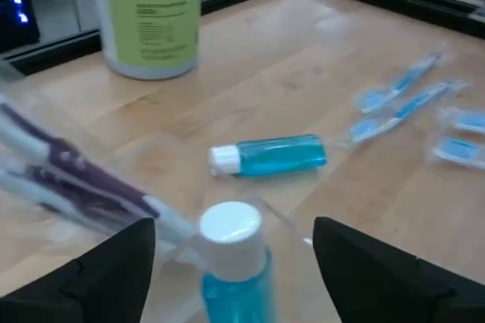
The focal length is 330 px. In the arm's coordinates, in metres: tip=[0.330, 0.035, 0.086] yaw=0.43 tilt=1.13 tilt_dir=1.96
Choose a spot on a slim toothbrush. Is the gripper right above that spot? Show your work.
Slim toothbrush: pixel (375, 124)
Spot straight below the gripper: (230, 237)
Gap right in the image ≈ 0.164 m
Gap up in the image ≈ 0.189 m
Image right, in the arm's axes = (cos(yaw), sin(yaw)) = (cos(0.43), sin(0.43)) = (0.909, 0.417)
Image up, in the arm's axes = (-sin(yaw), cos(yaw)) = (-0.417, 0.909)
Move = gap right × image right + gap up × image up = 0.164 × (0.909, 0.417) + 0.189 × (-0.417, 0.909) = (0.070, 0.240) m
Target = tip + move = (0.330, 0.035) + (0.070, 0.240) = (0.400, 0.275) m
Distance to move = √(0.070² + 0.240²) = 0.250 m
Lined up (within 0.02 m)? 0.250 ≥ 0.02, so no
